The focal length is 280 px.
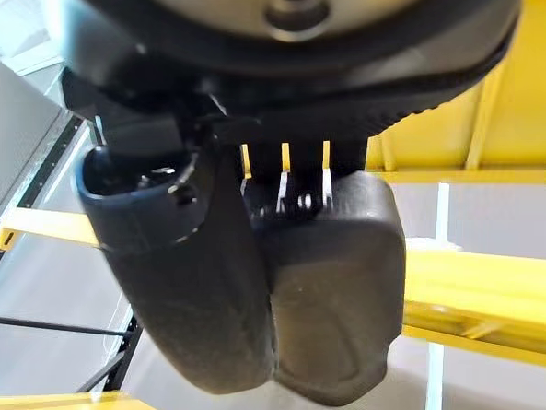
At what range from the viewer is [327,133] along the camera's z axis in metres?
0.07

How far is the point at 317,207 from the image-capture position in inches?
3.62

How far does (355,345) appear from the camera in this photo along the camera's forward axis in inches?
3.97

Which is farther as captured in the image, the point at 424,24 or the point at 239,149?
the point at 239,149

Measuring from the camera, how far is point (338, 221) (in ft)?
0.29

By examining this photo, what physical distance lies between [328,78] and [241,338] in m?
0.07

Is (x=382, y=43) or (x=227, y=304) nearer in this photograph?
(x=382, y=43)

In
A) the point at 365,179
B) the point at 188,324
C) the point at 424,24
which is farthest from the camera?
the point at 365,179

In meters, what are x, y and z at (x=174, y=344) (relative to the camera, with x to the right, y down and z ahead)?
(-0.026, 0.037, 0.073)

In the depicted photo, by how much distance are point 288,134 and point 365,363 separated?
0.10 metres

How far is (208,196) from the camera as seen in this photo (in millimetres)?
59

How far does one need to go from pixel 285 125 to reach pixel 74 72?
0.132 feet

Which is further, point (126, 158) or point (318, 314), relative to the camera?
point (318, 314)

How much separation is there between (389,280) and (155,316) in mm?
71

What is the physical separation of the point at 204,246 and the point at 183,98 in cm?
3.1

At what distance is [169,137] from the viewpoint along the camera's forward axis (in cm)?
5.6

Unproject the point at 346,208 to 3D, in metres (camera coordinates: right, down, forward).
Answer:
(0.024, 0.001, 0.090)

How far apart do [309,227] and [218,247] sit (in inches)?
1.33

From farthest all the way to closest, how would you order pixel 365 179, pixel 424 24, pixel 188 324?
pixel 365 179 > pixel 188 324 > pixel 424 24

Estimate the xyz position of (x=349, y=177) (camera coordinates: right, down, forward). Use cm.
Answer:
(2.7, -1.0, 10.0)

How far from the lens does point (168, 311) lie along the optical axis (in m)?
0.07

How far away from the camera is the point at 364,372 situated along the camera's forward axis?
10.9 centimetres

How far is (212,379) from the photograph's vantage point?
83 mm
